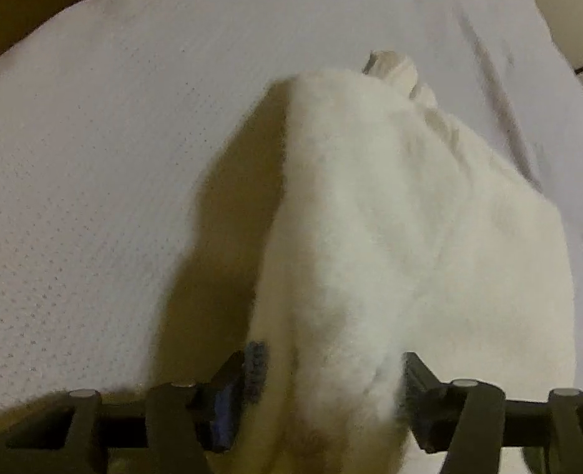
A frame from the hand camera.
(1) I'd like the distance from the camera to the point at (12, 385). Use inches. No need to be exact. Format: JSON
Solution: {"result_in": 4}
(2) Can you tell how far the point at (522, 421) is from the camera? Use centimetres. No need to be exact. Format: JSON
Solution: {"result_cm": 8}
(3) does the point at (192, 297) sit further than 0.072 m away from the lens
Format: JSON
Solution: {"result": true}
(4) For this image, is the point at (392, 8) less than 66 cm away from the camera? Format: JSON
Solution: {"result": true}
